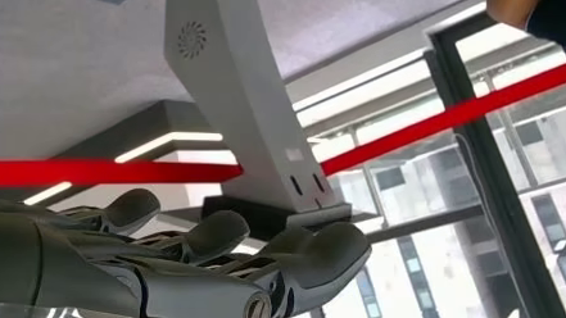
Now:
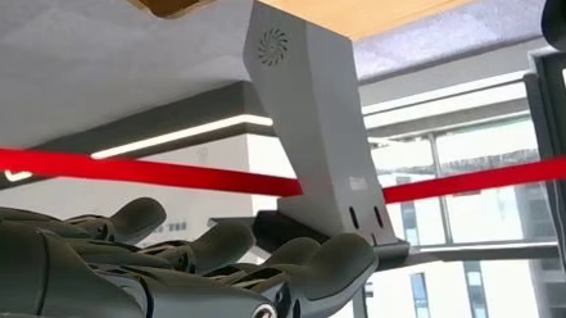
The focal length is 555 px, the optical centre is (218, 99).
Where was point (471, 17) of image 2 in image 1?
[367, 4]
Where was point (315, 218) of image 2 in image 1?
[262, 194]
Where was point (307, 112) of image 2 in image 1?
[235, 94]
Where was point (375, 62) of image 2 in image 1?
[288, 60]
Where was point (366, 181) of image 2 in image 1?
[301, 152]
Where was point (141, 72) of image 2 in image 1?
[61, 105]
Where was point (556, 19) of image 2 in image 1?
out of view
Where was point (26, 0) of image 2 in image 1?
out of view
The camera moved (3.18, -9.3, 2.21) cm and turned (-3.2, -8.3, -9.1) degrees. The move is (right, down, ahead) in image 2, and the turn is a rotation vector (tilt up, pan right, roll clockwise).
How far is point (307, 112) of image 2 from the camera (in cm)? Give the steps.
In image 1: (235, 94)
Lens distortion: small
Without the rotation = (235, 94) rotated by (3.2, 8.3, 9.1) degrees = (319, 72)
Shift in y = 72 - 112 = -40 px
Pixels from centre = 72 - 99 = -27 px
Depth = (focal length * move down - pixels from centre * move ahead) / shift = (555 * (-9.3) - (-27) * 2.21) / (-40) = (-5161.5 - (-59.67)) / (-40) = -5101.83 / (-40) = 127.5 cm
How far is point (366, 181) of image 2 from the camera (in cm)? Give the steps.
In image 1: (301, 152)
Lens distortion: small
Without the rotation = (301, 152) rotated by (3.2, 8.3, 9.1) degrees = (377, 141)
Shift in y = 141 - 181 = -40 px
Pixels from centre = 141 - 99 = 42 px
Depth = (focal length * move down - pixels from centre * move ahead) / shift = (555 * (-9.3) - 42 * 2.21) / (-40) = (-5161.5 - 92.82) / (-40) = -5254.32 / (-40) = 131.4 cm
